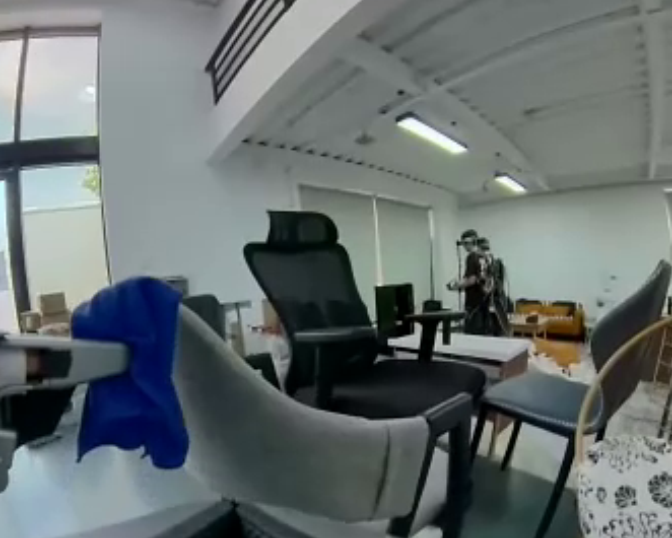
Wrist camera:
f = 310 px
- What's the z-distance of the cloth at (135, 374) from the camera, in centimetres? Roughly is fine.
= 19
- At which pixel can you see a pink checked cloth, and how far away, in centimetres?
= not in this picture
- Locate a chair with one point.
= (291, 423)
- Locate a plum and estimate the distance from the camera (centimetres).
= no plum visible
